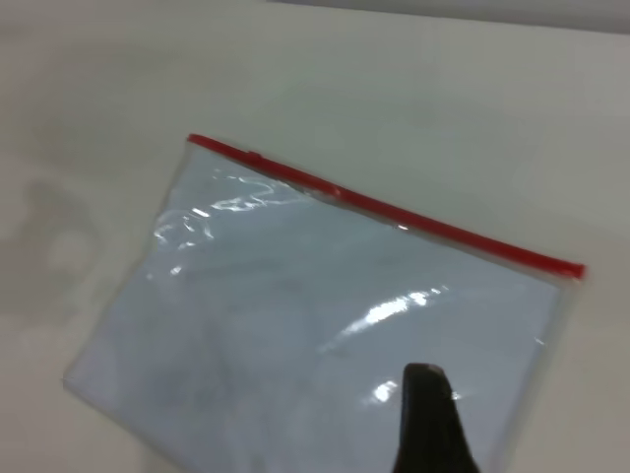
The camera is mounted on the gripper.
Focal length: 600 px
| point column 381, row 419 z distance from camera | 34.5 centimetres |
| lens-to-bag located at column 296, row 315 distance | 38.9 centimetres |
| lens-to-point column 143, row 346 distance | 41.8 centimetres |
